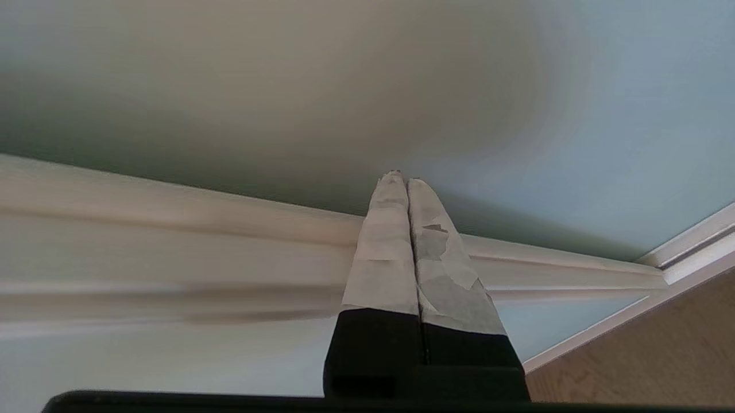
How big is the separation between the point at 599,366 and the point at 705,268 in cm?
22.8

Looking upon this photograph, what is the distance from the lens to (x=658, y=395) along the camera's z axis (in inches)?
20.73

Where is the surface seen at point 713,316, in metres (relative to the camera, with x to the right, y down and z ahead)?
(0.467, 0.153, 0.501)

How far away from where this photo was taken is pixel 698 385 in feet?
1.644

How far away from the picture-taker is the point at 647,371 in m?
0.540

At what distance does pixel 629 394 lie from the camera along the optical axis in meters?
0.549

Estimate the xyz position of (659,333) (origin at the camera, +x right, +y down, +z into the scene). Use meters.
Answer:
(0.423, 0.189, 0.537)

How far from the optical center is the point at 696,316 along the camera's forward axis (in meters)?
0.512

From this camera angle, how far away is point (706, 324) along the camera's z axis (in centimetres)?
50.5

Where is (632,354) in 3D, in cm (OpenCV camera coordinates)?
(39.6, 22.7, 55.4)

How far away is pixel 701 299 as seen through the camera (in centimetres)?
51.1

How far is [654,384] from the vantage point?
53.2cm

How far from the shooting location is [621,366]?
562 millimetres
